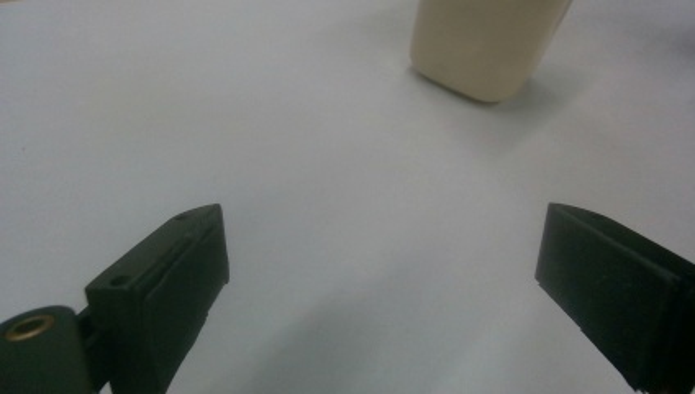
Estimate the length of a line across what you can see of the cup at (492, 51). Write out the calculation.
Actual size ~ 8.3 cm
Opposite edges: (410, 51), (543, 51)
Apparent size = 543 - 410 = 133 px
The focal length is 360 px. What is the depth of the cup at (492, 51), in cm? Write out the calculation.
Depth = focal length * actual size / apparent size = 360 * 8.3 / 133 = 22.5 cm
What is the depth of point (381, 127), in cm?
22.2
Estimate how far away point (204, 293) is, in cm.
7.9
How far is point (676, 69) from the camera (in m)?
0.302
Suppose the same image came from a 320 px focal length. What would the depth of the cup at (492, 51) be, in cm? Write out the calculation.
Depth = focal length * actual size / apparent size = 320 * 8.3 / 133 = 20.0 cm
